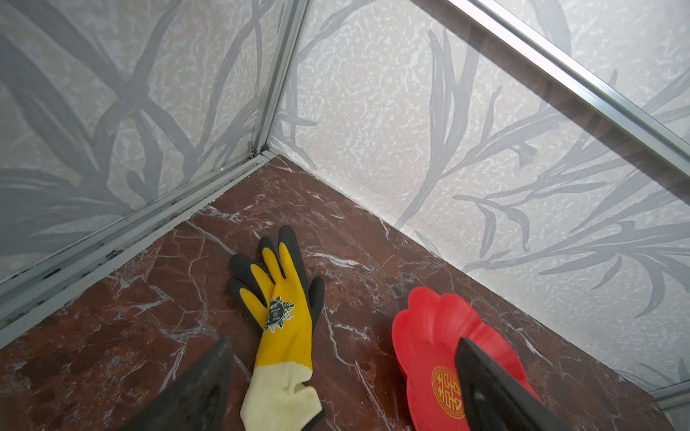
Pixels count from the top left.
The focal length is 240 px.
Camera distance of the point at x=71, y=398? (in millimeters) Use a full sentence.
From the lens, the point at x=71, y=398 is about 186 millimeters away.
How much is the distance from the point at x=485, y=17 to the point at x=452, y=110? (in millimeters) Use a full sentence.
The vector from the point at x=485, y=17 to the point at x=452, y=110 has a length of 137 millimeters.
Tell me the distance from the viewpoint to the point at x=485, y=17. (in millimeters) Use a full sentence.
Along the camera's viewing axis, the point at x=485, y=17 is 375 millimeters out.
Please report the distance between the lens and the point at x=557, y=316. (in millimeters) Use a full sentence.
The distance from the camera to the point at x=557, y=316 is 620 millimeters.
